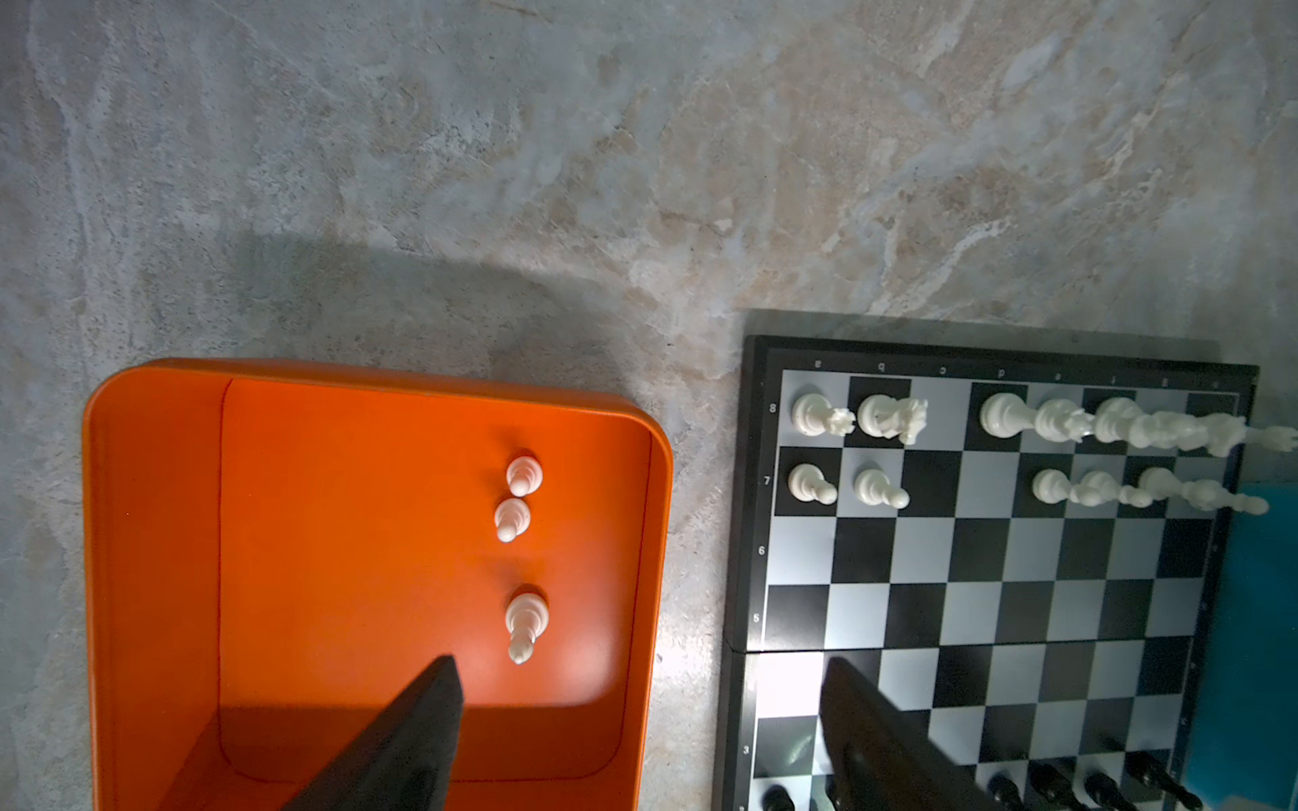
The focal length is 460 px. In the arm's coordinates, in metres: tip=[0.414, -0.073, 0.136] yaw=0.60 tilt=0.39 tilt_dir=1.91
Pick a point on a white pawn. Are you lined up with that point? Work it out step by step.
White pawn: pixel (876, 491)
Where the gripper would land: (607, 505)
Gap right in the picture ≈ 0.122 m
Gap up in the picture ≈ 0.008 m
Picture right, in the arm's axes = (cos(yaw), sin(yaw)) = (cos(0.60), sin(0.60)) = (0.825, 0.565)
Picture up, in the arm's axes = (-sin(yaw), cos(yaw)) = (-0.565, 0.825)
Move = gap right × picture right + gap up × picture up = 0.122 × (0.825, 0.565) + 0.008 × (-0.565, 0.825) = (0.096, 0.076) m
New position = tip + move = (0.414, -0.073) + (0.096, 0.076) = (0.510, 0.003) m
Length of the move = √(0.096² + 0.076²) = 0.122 m
Lined up (within 0.02 m)? 0.122 ≥ 0.02, so no
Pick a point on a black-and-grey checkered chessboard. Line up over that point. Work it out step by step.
Black-and-grey checkered chessboard: pixel (1021, 615)
Where the gripper would land: (607, 505)
Gap right in the picture ≈ 0.216 m
Gap up in the picture ≈ -0.061 m
Picture right, in the arm's axes = (cos(yaw), sin(yaw)) = (cos(0.60), sin(0.60)) = (0.825, 0.565)
Picture up, in the arm's axes = (-sin(yaw), cos(yaw)) = (-0.565, 0.825)
Move = gap right × picture right + gap up × picture up = 0.216 × (0.825, 0.565) + (-0.061) × (-0.565, 0.825) = (0.213, 0.072) m
New position = tip + move = (0.414, -0.073) + (0.213, 0.072) = (0.627, -0.001) m
Length of the move = √(0.213² + 0.072²) = 0.225 m
Already lined up (within 0.02 m)? 0.225 ≥ 0.02, so no
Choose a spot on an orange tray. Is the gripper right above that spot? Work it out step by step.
Orange tray: pixel (299, 559)
Where the gripper would land: (607, 505)
Gap right in the picture ≈ -0.137 m
Gap up in the picture ≈ -0.018 m
Picture right, in the arm's axes = (cos(yaw), sin(yaw)) = (cos(0.60), sin(0.60)) = (0.825, 0.565)
Picture up, in the arm's axes = (-sin(yaw), cos(yaw)) = (-0.565, 0.825)
Move = gap right × picture right + gap up × picture up = -0.137 × (0.825, 0.565) + (-0.018) × (-0.565, 0.825) = (-0.103, -0.092) m
New position = tip + move = (0.414, -0.073) + (-0.103, -0.092) = (0.311, -0.165) m
Length of the move = √((-0.103)² + (-0.092)²) = 0.138 m
Lined up (within 0.02 m)? 0.138 ≥ 0.02, so no
